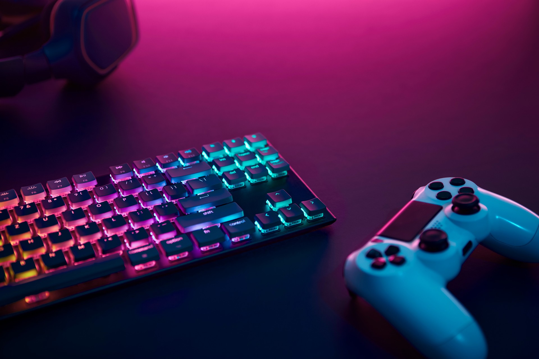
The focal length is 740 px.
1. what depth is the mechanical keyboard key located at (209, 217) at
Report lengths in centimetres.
53.5 centimetres
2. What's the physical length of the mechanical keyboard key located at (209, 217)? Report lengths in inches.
1.9 inches
